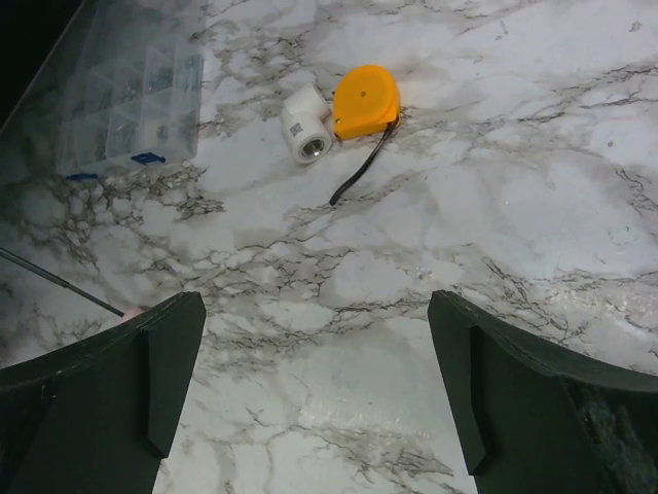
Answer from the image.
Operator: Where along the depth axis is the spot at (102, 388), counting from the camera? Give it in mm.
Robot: It's roughly 84 mm from the lens.
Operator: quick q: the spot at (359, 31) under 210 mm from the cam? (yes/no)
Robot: no
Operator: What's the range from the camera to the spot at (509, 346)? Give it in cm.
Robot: Somewhere near 8.9 cm.
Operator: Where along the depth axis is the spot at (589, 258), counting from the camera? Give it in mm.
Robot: It's 268 mm away.
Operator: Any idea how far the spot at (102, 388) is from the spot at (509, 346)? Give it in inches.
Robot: Looks like 3.5 in.
